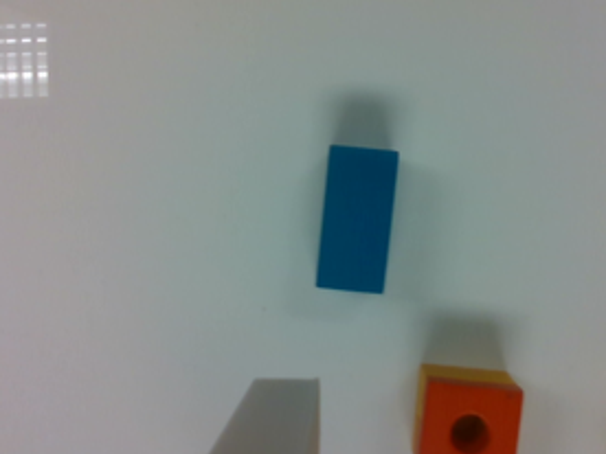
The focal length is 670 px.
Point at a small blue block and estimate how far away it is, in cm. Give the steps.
Pixel: (358, 196)
Opposite edges: (349, 290), (364, 150)
Size in the image = √((364 - 349)² + (290 - 150)²) = 141 px
Physical size ≈ 5.9 cm
Distance from the camera = focal length × physical size / size in the image = 670 × 5.9 / 141 = 28.0 cm
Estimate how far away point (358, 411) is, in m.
0.309
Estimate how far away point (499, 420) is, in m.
0.280
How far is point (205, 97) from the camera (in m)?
0.304
